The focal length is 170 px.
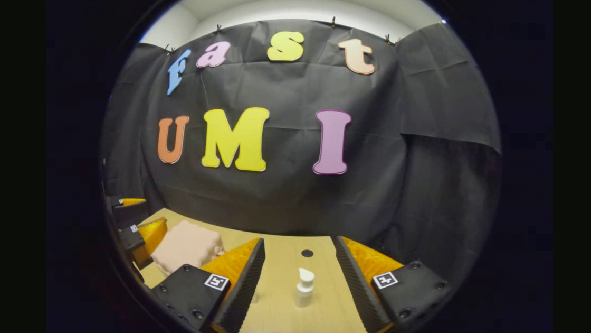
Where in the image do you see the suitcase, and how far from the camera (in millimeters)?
[186, 247], 402 millimeters

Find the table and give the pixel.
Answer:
(326, 321)

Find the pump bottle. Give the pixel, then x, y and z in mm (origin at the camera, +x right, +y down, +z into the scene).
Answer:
(305,287), at (21, 348, 315)

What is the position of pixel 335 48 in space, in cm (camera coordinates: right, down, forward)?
(20.9, -72.2, 66.1)

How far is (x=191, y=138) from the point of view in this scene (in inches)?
28.12

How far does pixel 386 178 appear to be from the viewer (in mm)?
727

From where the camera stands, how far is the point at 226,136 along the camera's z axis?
27.85 inches

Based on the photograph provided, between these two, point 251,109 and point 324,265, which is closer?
point 324,265

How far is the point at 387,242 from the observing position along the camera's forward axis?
0.766m

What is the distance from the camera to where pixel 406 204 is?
69.7 centimetres

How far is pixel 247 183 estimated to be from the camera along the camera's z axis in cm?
72.2

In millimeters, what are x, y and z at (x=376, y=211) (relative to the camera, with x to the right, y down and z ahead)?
(407, 257, 742)

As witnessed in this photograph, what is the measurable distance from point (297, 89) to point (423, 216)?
0.900m

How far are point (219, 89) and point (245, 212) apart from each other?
2.312 feet

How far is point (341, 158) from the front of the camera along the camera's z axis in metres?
0.698

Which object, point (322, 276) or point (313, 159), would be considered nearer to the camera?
point (322, 276)

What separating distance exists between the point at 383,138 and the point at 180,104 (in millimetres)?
1089

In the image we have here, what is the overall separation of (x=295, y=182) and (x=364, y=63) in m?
0.777

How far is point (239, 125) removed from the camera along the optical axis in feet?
2.302
